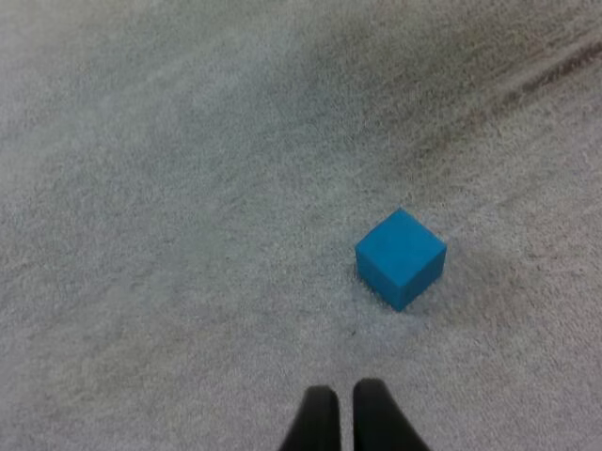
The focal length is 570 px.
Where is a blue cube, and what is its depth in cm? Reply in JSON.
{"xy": [400, 256], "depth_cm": 29.9}
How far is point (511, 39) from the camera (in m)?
0.400
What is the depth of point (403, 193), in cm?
35.3
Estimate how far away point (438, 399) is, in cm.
29.2
